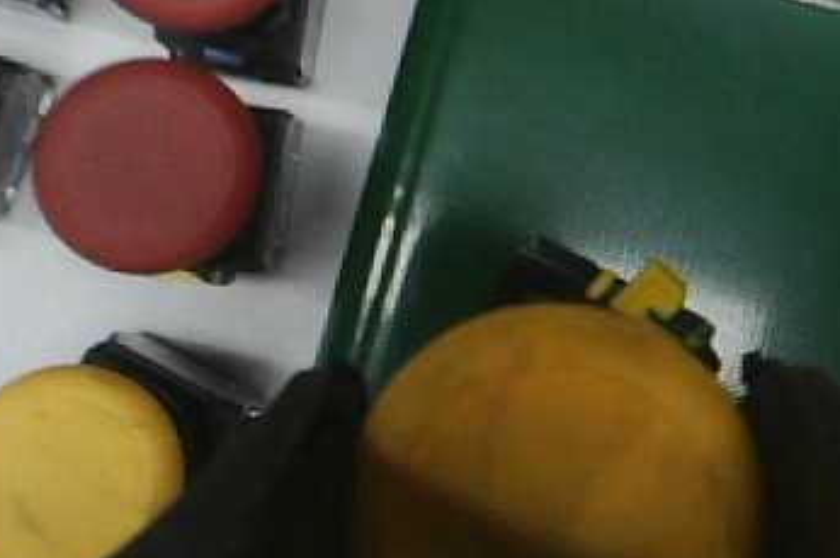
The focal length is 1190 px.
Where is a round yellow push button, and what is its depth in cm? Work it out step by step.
Position in the image: (559, 486)
Edge pixels: (359, 509), (758, 533)
Apparent span = √((758 − 359)² + (533 − 509)²) = 400 px
Physical span ≈ 3.8 cm
Depth = focal length × physical span / apparent span = 1190 × 3.8 / 400 = 11.3 cm
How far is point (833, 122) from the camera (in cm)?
22.0
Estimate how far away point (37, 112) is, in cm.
27.2
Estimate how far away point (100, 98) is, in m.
0.206
